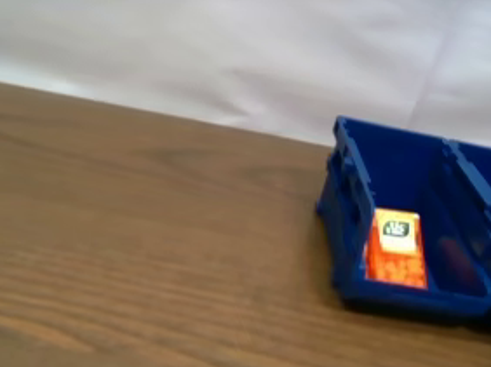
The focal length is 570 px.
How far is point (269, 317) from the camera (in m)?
0.371
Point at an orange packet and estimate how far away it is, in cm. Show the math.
Pixel: (394, 260)
Opposite edges: (366, 248), (422, 248)
Size in pixels = 422 − 366 = 56 px
Actual size ≈ 3.9 cm
Distance = focal length × actual size / size in pixels = 570 × 3.9 / 56 = 39.7 cm
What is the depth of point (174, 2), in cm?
54.0
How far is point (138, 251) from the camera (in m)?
0.405
